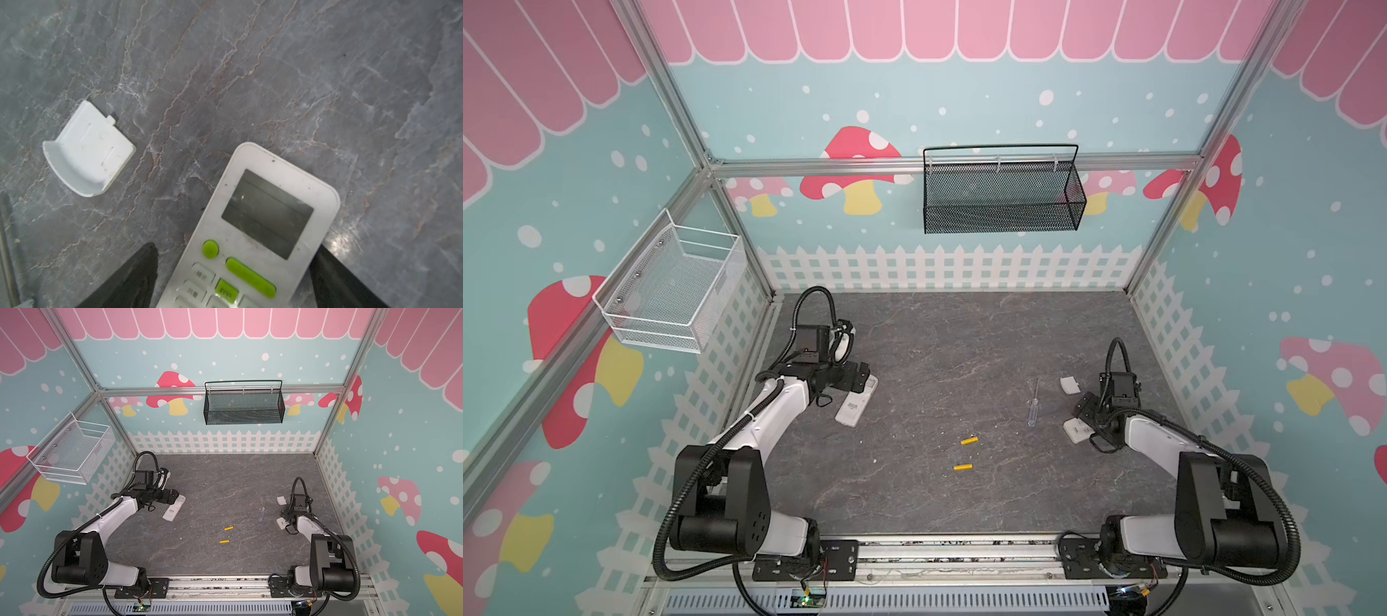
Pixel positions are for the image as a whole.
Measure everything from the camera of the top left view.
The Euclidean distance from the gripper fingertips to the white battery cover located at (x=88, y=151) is 11.0 cm.
